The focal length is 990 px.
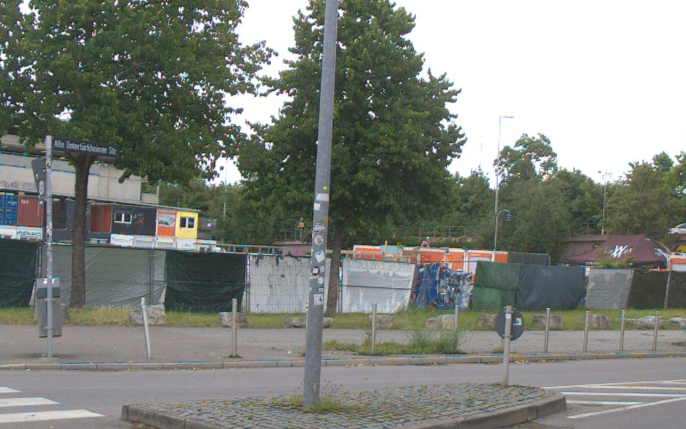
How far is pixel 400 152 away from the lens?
26.4 metres

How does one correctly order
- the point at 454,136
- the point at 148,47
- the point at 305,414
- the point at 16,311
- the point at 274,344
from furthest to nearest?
the point at 454,136, the point at 16,311, the point at 148,47, the point at 274,344, the point at 305,414

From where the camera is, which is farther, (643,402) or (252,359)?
(252,359)

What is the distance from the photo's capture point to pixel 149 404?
1124cm

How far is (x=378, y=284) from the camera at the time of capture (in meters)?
34.4

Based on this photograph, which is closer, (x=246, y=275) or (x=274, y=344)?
(x=274, y=344)

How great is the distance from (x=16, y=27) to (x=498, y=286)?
888 inches

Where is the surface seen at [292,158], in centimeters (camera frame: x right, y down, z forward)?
(-143, -149, 2795)

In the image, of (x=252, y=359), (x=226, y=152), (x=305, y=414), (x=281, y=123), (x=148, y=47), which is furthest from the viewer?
(x=281, y=123)

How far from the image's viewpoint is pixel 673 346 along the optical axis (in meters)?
26.1

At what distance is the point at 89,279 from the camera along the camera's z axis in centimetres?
2768

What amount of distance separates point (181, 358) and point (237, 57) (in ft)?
39.6

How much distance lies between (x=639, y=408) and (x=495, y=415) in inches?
128

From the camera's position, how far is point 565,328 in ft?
104

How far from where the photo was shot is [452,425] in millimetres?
9733

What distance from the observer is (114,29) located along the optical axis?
22021 millimetres

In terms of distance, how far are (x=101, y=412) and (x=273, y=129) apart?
2089 cm

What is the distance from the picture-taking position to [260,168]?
29.2 m

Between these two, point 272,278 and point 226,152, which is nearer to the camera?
point 226,152

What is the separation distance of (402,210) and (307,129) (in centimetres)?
371

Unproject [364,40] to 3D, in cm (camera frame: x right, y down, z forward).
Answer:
(60, -452, 2740)

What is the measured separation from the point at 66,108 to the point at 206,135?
134 inches

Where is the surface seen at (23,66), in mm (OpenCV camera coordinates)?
(-6959, -3062, 21566)
